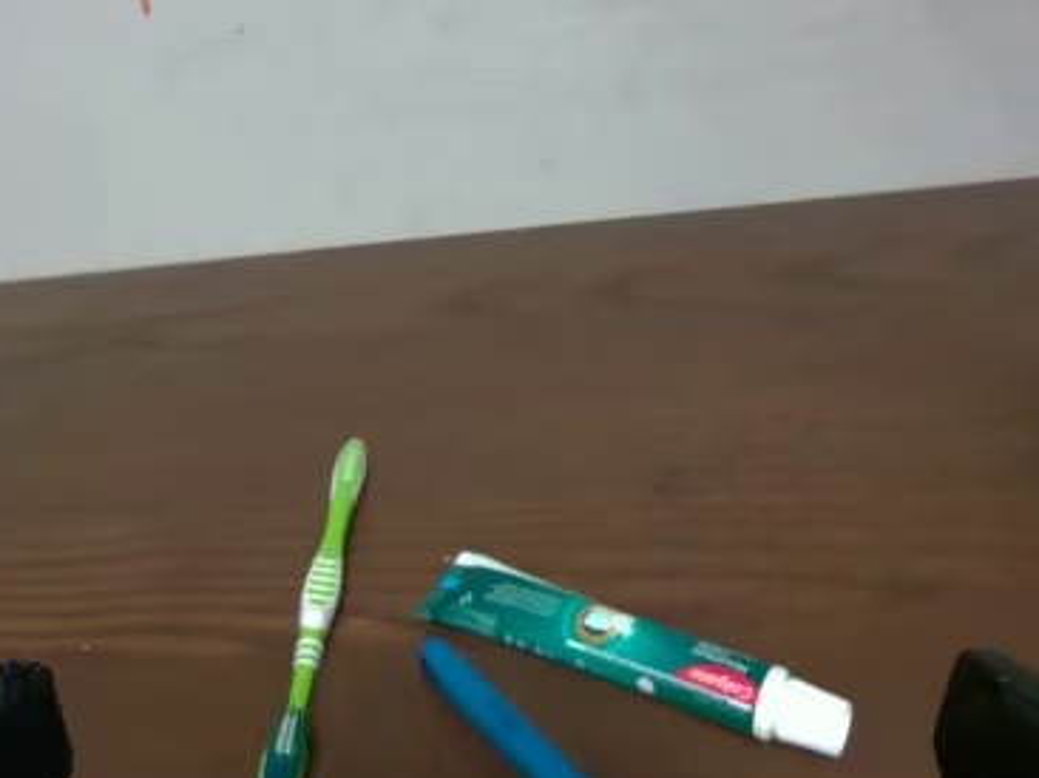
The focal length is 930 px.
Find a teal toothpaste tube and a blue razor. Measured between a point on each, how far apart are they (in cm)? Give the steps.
Teal toothpaste tube: pixel (492, 600), depth ≈ 31.6 cm
Blue razor: pixel (475, 697), depth ≈ 28.1 cm
Offset in the image plane ≈ 2.2 cm
Depth offset = 31.6 - 28.1 = 3.5 cm
Total distance = sqrt(offset in the image plane^2 + depth offset^2) = sqrt(2.2^2 + 3.5^2) = 4.1 cm
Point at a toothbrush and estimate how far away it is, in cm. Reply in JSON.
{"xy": [285, 756], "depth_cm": 27.4}
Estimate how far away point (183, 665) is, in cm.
32.1
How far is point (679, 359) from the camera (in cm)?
45.6
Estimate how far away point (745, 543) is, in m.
0.343
